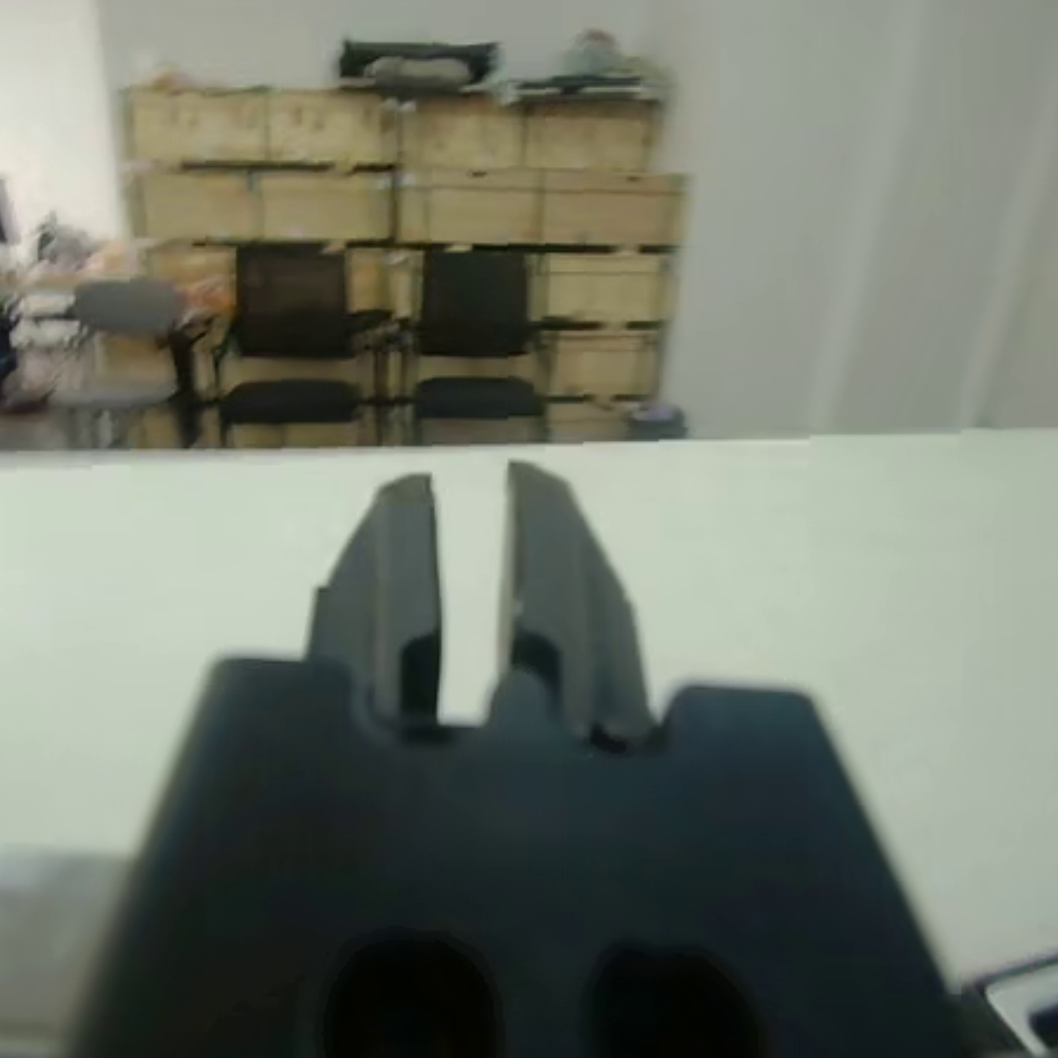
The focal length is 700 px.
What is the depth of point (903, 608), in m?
0.393
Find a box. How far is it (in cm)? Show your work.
Location: (593, 209)
Edges: (544, 207), (681, 207)
Size in the image = 681 - 544 = 137 px
Actual size ≈ 48.0 cm
Distance from the camera = focal length × actual size / size in the image = 700 × 48.0 / 137 = 245.3 cm
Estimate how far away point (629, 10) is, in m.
2.379
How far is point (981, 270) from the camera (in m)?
2.108
